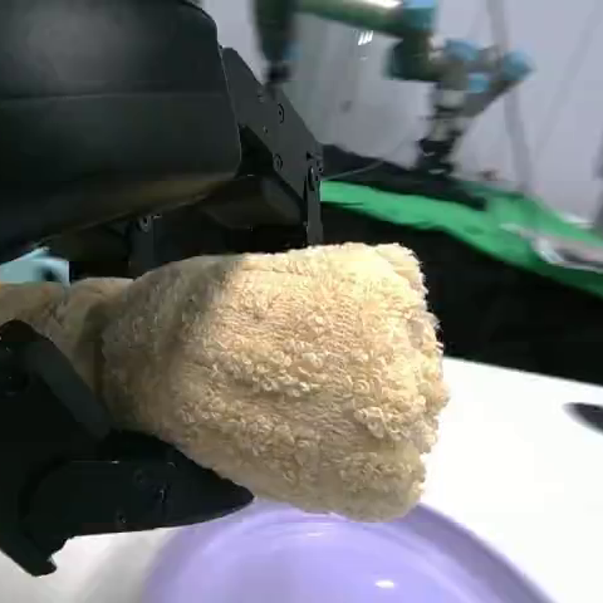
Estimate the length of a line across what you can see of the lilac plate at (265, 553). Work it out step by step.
Physical span ≈ 16.9 cm
Edge pixels: (162, 552), (493, 552)
Span in the image = 493 - 162 = 331 px
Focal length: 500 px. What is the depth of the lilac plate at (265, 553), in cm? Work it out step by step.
Distance = focal length · physical span / span in the image = 500 · 16.9 / 331 = 25.5 cm
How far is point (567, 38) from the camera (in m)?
1.482
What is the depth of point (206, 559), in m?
0.242
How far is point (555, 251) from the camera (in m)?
0.785
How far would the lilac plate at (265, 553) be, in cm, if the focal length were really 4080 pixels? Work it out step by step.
Distance = focal length · physical span / span in the image = 4080 · 16.9 / 331 = 208.3 cm
